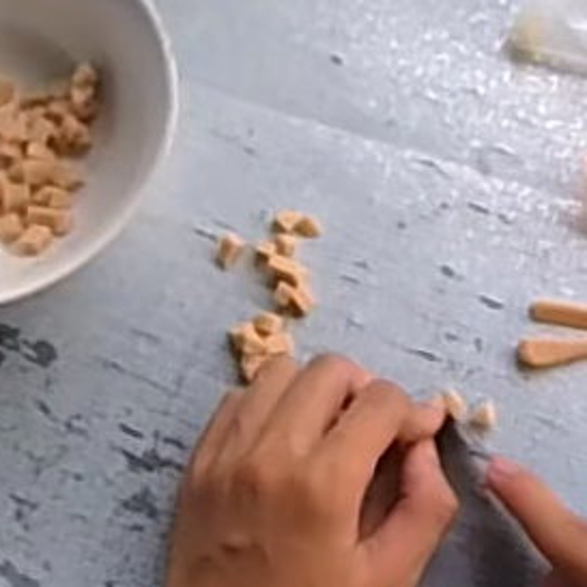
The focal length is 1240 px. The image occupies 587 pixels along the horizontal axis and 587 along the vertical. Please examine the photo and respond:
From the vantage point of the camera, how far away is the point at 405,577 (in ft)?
1.392

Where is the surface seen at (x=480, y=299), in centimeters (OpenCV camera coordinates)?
(7.4, 0.3, 48.3)

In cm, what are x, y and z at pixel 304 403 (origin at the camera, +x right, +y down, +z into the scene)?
(0.4, 3.9, 43.3)

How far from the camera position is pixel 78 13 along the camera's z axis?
491 millimetres

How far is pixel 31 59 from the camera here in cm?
50.9

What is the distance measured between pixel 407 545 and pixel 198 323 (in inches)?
4.87

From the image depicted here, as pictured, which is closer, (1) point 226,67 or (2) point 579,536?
(2) point 579,536

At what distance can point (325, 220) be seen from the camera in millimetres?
496

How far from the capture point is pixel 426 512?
43.0 cm

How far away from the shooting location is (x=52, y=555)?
465 mm

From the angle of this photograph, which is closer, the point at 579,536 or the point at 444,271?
the point at 579,536

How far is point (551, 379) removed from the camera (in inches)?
18.60

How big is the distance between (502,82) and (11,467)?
0.821ft

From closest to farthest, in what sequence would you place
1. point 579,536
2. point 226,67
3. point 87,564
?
point 579,536 < point 87,564 < point 226,67

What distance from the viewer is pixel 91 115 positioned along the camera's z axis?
0.498 metres

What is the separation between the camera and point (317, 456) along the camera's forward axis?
0.412 meters

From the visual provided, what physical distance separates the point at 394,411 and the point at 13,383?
155 millimetres

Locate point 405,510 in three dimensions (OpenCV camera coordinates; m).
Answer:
(0.039, 0.077, 0.431)

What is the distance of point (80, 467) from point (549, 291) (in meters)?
0.194

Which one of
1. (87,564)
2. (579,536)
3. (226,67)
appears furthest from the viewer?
(226,67)

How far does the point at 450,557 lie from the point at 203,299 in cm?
13.9

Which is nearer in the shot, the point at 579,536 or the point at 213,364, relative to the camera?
the point at 579,536

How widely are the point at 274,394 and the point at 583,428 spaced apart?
12.2cm
